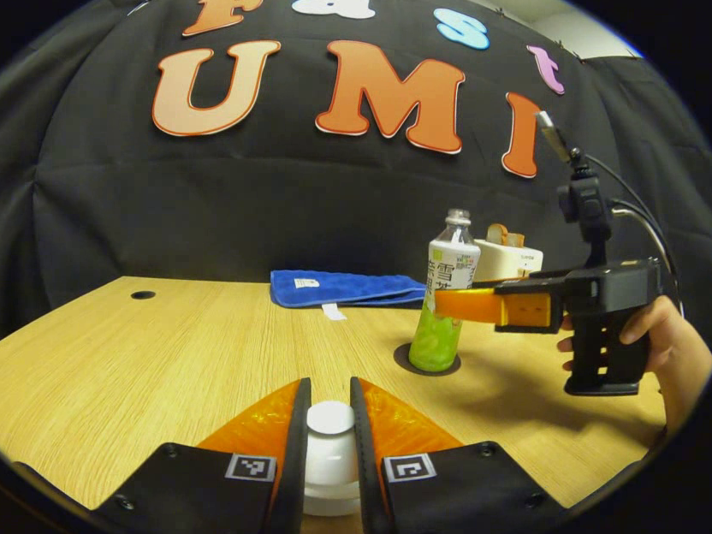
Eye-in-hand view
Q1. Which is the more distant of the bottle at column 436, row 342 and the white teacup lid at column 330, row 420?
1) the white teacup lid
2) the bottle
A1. 2

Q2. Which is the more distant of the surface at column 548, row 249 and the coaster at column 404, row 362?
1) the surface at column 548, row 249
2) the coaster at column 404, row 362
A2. 1

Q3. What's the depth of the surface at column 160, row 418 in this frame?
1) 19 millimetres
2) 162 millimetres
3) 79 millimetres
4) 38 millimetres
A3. 2

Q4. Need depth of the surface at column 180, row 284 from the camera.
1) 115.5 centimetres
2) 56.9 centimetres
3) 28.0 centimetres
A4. 2

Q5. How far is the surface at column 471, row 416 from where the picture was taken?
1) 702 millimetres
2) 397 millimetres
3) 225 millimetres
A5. 3

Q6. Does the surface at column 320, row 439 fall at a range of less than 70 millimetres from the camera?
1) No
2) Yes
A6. 1

